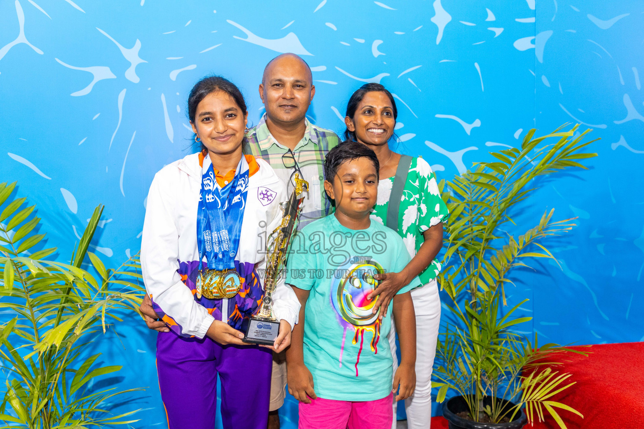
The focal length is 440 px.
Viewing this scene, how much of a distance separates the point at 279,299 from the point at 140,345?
1.15 m

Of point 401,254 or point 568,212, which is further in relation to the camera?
point 568,212

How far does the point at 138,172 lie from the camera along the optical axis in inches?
83.6

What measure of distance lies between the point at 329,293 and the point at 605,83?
7.15 ft

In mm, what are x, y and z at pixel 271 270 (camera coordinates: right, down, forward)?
(-164, 179, 1403)

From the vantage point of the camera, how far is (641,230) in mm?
2639

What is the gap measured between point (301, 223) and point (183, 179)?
1.72 ft

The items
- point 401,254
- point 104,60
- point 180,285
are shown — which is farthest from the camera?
point 104,60

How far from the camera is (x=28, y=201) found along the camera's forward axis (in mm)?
2047

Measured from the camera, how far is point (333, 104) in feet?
7.38

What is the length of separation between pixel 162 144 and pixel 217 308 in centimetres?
108

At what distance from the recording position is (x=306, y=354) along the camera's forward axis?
151 cm

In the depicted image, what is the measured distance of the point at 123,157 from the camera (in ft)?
6.90

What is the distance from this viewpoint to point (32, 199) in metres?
2.05

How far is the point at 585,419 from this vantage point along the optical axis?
2133mm

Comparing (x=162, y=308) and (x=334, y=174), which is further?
(x=334, y=174)

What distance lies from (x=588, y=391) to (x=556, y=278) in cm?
67

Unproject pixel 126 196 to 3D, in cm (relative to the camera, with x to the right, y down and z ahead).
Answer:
(-95, -9, 212)

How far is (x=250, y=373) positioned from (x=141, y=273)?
981mm

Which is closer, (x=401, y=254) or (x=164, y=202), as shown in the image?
(x=164, y=202)

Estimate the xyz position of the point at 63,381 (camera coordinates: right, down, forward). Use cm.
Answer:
(-107, 69, 181)

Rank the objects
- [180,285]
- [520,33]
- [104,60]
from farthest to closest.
1. [520,33]
2. [104,60]
3. [180,285]

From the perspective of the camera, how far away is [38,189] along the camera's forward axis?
6.72ft
